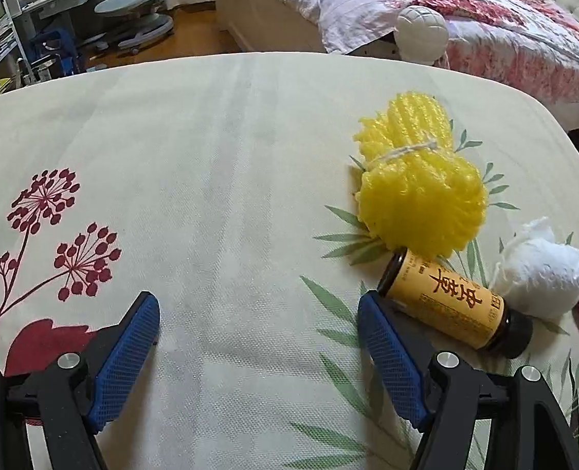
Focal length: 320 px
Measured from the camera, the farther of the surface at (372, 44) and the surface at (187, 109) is the surface at (372, 44).
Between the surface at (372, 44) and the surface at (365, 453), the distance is 21.5in.
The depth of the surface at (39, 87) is 9.4in.
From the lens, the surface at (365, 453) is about 3.6in away.
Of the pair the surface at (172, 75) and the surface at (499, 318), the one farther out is the surface at (172, 75).
